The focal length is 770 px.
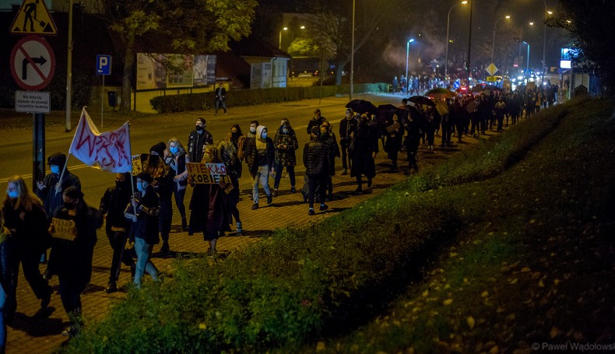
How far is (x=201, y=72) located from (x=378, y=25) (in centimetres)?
3103

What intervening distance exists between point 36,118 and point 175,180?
2399 mm

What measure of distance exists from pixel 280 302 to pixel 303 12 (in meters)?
70.8

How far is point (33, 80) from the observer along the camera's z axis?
10.3 meters

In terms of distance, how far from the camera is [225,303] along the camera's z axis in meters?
6.57

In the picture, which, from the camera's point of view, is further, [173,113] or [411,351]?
[173,113]

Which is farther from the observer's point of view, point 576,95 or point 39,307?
point 576,95

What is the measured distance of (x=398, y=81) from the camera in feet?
262

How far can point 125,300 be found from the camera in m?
6.99

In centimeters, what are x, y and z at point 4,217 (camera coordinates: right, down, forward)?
(-319, 43, 812)

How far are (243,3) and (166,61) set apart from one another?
4984 mm

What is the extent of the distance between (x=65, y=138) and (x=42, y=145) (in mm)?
16864

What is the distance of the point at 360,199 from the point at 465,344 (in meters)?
9.90

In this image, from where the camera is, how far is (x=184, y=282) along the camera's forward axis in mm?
7043

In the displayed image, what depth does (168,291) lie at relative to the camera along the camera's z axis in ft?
22.8

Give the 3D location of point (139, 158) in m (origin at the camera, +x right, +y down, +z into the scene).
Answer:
(-2.45, -0.27, 11.27)

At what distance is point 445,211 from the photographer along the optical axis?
10359 millimetres

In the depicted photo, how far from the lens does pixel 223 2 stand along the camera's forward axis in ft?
115

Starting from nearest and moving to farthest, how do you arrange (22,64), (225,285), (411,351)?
(411,351) → (225,285) → (22,64)

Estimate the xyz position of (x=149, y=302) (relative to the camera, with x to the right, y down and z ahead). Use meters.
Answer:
(-1.38, 1.09, 6.73)

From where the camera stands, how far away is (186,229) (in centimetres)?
1258

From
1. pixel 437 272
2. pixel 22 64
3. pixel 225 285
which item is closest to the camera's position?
pixel 225 285

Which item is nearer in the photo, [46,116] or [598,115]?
[598,115]
